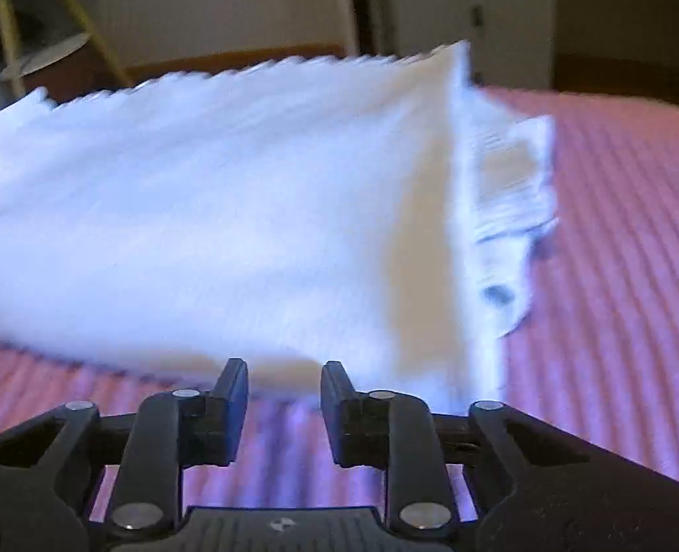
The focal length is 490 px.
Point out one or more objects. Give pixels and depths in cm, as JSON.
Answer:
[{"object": "pink striped bedspread", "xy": [669, 273], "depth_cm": 19.0}]

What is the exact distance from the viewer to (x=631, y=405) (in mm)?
155

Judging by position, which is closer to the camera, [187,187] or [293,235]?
[293,235]

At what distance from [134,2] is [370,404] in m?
1.902

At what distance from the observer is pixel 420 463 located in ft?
0.238

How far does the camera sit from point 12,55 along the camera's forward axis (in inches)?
49.65

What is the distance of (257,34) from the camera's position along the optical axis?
157.6 cm

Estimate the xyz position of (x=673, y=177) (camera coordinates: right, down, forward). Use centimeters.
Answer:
(19.7, -5.4, 23.4)

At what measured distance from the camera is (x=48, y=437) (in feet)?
0.239

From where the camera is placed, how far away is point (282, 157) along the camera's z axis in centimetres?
22.4

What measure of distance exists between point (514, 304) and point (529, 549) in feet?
0.470

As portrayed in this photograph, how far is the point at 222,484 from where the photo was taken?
0.144m

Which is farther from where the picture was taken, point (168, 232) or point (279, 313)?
point (168, 232)

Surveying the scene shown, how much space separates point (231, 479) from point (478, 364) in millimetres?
85

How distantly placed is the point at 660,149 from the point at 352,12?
116.2cm

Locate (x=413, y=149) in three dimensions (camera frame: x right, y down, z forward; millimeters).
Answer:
(34, -56, 213)

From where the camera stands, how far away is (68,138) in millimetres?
288

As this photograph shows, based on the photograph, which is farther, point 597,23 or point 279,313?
point 597,23
